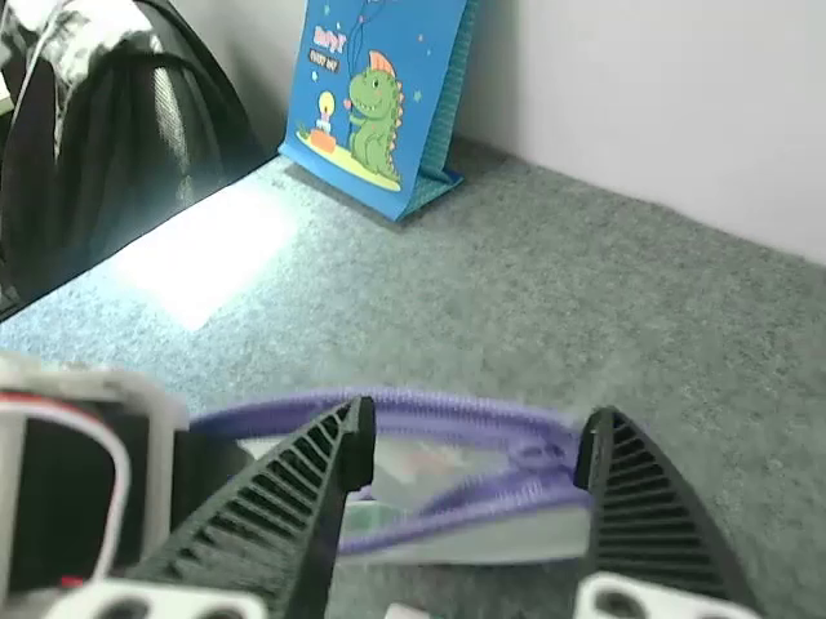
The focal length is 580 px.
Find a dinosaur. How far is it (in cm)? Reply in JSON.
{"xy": [377, 96], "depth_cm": 51.1}
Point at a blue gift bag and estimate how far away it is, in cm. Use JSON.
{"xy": [380, 67], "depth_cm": 50.3}
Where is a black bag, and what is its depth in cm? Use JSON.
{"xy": [156, 134], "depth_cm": 60.6}
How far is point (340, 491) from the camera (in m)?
0.114
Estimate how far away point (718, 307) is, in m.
0.401
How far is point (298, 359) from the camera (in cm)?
43.0
